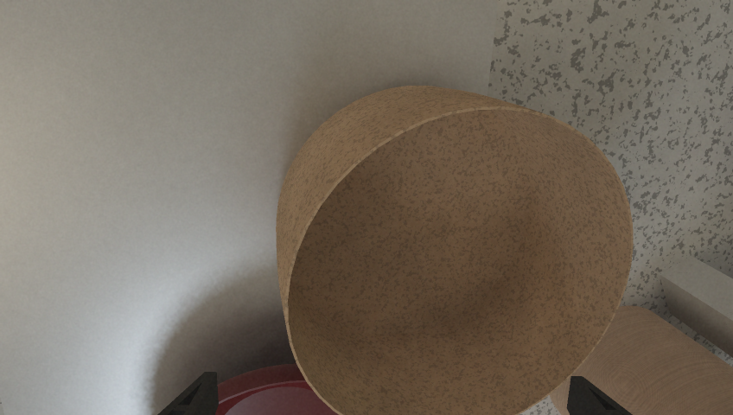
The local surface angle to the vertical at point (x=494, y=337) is 4°.
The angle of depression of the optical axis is 64°.
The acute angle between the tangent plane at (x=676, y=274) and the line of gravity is 0°.
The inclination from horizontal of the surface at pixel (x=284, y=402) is 0°.
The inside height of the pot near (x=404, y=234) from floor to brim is 9 cm.
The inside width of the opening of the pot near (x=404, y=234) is 17 cm.
